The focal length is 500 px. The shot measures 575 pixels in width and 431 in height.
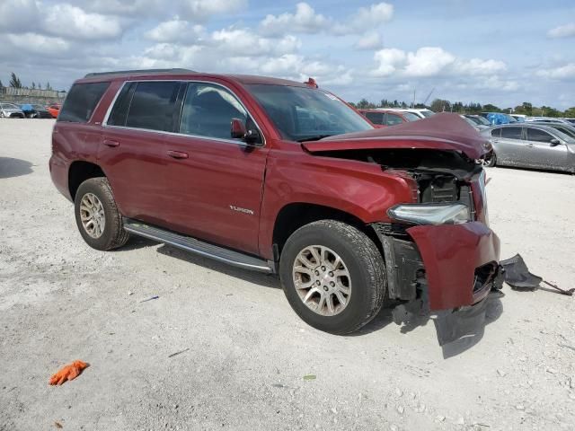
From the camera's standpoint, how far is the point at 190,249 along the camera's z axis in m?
4.59

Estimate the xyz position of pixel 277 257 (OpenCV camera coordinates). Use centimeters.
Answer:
(-8, 34, 414)

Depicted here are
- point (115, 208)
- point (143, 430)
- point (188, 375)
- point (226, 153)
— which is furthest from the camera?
point (115, 208)

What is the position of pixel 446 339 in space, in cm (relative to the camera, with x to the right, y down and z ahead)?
(104, 81, 329)

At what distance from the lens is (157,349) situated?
3.61m

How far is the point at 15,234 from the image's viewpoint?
6367 millimetres

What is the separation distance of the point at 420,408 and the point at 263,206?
1864mm

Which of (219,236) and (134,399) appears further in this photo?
(219,236)

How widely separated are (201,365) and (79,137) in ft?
11.1

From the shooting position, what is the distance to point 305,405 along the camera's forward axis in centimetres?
300

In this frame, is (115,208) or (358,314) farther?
(115,208)

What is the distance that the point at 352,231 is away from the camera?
362 centimetres

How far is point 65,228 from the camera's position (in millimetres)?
6715

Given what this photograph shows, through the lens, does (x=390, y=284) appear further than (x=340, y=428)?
Yes

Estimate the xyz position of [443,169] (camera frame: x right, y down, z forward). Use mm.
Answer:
(1145, -340, 3707)

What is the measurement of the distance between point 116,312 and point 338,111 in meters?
2.79

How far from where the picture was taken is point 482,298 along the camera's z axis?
352 cm

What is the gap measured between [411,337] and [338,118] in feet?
7.14

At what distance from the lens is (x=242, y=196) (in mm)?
4152

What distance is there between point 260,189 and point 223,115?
86cm

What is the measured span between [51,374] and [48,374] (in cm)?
2

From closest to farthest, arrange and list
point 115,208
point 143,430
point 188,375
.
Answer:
point 143,430 < point 188,375 < point 115,208

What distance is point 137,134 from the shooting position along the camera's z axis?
5.02 meters
